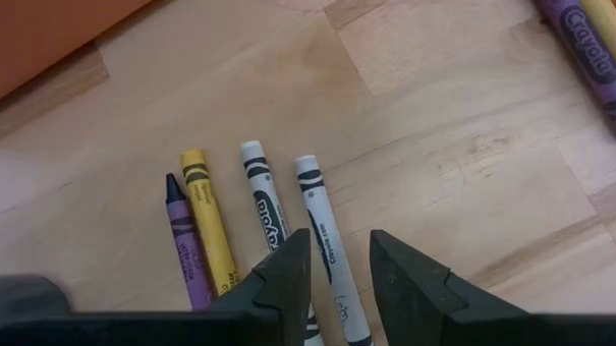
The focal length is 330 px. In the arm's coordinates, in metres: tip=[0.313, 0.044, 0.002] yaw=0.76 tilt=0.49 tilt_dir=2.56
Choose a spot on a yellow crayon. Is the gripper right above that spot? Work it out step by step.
Yellow crayon: pixel (197, 173)
Spot straight below the gripper: (342, 242)
Offset right in the image ≈ -0.057 m
Offset up in the image ≈ 0.026 m
Image right, in the arm's axes = (cos(yaw), sin(yaw)) = (cos(0.76), sin(0.76)) = (0.725, 0.689)
Image up, in the arm's axes = (-sin(yaw), cos(yaw)) = (-0.689, 0.725)
Move = offset right × image right + offset up × image up = -0.057 × (0.725, 0.689) + 0.026 × (-0.689, 0.725) = (-0.059, -0.020) m
Goal = tip + move = (0.313, 0.044) + (-0.059, -0.020) = (0.254, 0.024) m
Distance to move = √((-0.059)² + (-0.020)²) = 0.062 m
Lined up (within 0.02 m)? 0.062 ≥ 0.02, so no
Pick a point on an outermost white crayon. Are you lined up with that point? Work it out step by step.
Outermost white crayon: pixel (310, 176)
Spot straight below the gripper: (342, 242)
Offset right in the image ≈ -0.012 m
Offset up in the image ≈ 0.024 m
Image right, in the arm's axes = (cos(yaw), sin(yaw)) = (cos(0.76), sin(0.76)) = (0.725, 0.689)
Image up, in the arm's axes = (-sin(yaw), cos(yaw)) = (-0.689, 0.725)
Move = offset right × image right + offset up × image up = -0.012 × (0.725, 0.689) + 0.024 × (-0.689, 0.725) = (-0.025, 0.009) m
Goal = tip + move = (0.313, 0.044) + (-0.025, 0.009) = (0.288, 0.053) m
Distance to move = √((-0.025)² + 0.009²) = 0.027 m
Lined up (within 0.02 m)? 0.027 ≥ 0.02, so no
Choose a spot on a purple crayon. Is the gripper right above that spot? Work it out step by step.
Purple crayon: pixel (610, 82)
Spot straight below the gripper: (342, 242)
Offset right in the image ≈ 0.088 m
Offset up in the image ≈ 0.052 m
Image right, in the arm's axes = (cos(yaw), sin(yaw)) = (cos(0.76), sin(0.76)) = (0.725, 0.689)
Image up, in the arm's axes = (-sin(yaw), cos(yaw)) = (-0.689, 0.725)
Move = offset right × image right + offset up × image up = 0.088 × (0.725, 0.689) + 0.052 × (-0.689, 0.725) = (0.028, 0.098) m
Goal = tip + move = (0.313, 0.044) + (0.028, 0.098) = (0.341, 0.142) m
Distance to move = √(0.028² + 0.098²) = 0.102 m
Lined up (within 0.02 m)? 0.102 ≥ 0.02, so no
